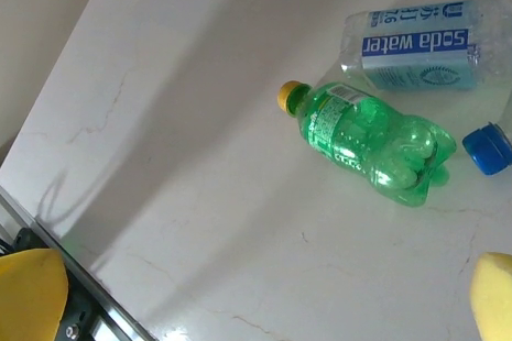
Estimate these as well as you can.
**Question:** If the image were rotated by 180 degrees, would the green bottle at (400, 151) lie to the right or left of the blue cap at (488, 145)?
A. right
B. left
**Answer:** A.

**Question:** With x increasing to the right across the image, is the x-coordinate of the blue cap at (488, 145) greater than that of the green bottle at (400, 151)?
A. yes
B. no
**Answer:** A.

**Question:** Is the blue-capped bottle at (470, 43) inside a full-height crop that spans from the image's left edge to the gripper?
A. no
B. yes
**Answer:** A.

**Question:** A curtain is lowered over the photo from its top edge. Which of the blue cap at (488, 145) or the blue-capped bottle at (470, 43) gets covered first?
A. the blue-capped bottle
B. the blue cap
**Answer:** A.

